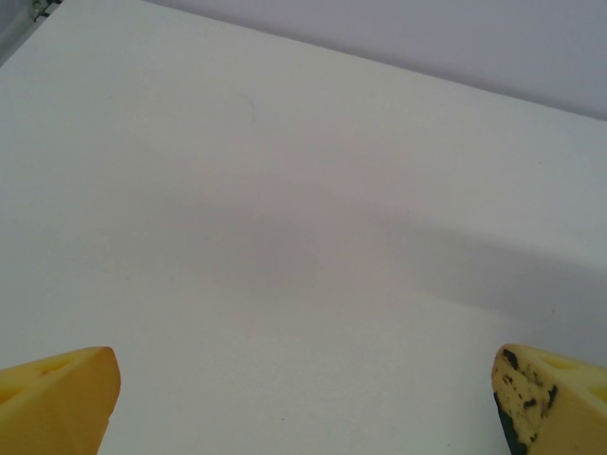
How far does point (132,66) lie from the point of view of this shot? Approximately 40.1 centimetres.
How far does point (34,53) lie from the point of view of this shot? Approximately 38.7 centimetres.
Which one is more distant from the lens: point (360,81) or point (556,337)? Point (360,81).
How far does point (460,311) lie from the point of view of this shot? Approximately 31.8 centimetres.
